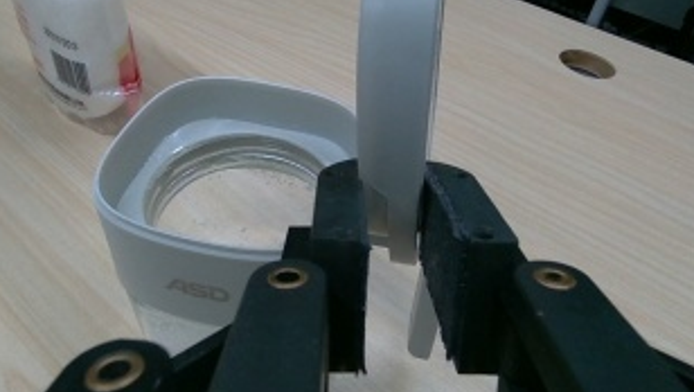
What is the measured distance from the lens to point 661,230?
11.39 inches

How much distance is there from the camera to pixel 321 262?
75 millimetres

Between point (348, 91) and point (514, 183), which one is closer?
point (514, 183)

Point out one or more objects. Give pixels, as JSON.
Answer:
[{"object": "white collar", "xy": [129, 228]}]

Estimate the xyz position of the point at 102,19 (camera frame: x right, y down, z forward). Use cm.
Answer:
(-12.2, -8.8, 23.9)

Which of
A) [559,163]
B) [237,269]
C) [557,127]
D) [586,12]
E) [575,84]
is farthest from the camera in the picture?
[586,12]

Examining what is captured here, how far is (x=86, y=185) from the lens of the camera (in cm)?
26.8

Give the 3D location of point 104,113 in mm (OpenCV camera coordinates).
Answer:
(-140, -48, 282)

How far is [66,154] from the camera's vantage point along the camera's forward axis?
282 mm

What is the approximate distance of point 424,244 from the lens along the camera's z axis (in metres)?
0.10

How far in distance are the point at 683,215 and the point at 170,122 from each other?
302mm

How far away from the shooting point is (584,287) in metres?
0.07

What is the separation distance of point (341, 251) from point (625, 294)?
23.4cm

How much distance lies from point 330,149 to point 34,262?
155 mm

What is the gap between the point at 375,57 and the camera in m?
0.08

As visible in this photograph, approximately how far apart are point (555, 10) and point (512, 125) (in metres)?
1.79

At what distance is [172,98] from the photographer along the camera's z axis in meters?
0.17

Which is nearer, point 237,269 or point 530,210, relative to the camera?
point 237,269
